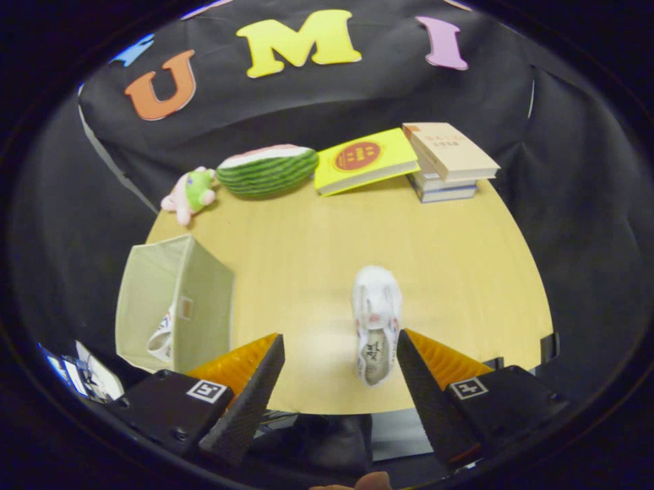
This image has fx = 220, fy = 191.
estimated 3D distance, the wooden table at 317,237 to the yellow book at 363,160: 0.254 meters
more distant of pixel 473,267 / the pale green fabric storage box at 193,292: Pixel 473,267
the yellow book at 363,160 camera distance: 0.525 meters
